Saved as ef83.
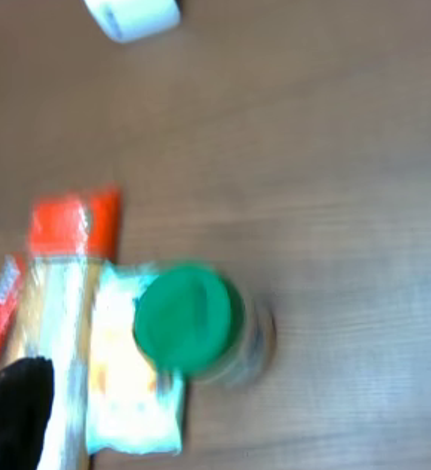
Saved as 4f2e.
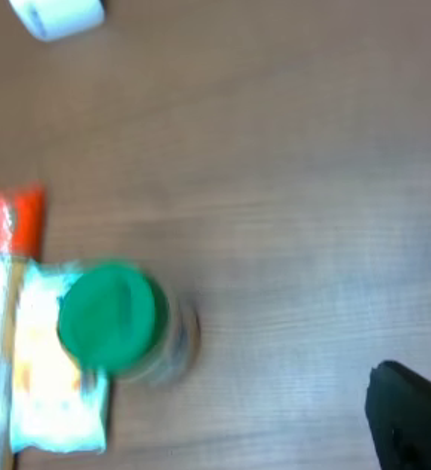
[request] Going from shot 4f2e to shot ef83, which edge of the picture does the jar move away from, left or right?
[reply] Left.
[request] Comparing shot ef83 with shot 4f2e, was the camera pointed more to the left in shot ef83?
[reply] Yes.
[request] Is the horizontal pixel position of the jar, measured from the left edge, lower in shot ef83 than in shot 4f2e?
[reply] No.
